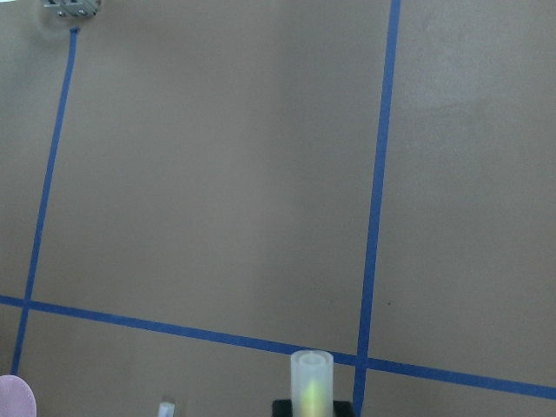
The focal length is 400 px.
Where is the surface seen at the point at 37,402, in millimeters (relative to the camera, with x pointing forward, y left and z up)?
(456, 275, -224)

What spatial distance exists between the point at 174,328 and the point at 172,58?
31.4 centimetres

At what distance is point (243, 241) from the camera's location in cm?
42.6

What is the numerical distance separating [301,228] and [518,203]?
20.4cm

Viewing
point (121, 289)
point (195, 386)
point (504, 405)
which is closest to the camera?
point (504, 405)

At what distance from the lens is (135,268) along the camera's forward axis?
452 millimetres

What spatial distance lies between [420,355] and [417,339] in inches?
0.58

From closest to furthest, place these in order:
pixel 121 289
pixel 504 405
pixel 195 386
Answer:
pixel 504 405, pixel 195 386, pixel 121 289

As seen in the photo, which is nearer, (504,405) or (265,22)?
(504,405)

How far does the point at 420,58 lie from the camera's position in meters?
0.41

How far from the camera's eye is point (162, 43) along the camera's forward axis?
1.599 feet

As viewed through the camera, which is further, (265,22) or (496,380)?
(265,22)

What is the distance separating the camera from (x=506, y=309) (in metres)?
0.36

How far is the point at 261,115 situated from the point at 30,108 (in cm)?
31.7

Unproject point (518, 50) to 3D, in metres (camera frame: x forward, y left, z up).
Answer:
(0.388, -0.233, 0.152)

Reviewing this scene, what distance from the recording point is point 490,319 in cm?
36.0

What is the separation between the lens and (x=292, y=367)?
160 millimetres

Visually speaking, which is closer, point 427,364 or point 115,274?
point 427,364

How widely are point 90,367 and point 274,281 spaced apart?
232 mm

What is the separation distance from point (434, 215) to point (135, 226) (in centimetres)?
32.4

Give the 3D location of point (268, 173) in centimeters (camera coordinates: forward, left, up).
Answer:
(43.1, 1.1, 3.6)

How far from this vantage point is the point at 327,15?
441 millimetres

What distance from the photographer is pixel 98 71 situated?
505 mm
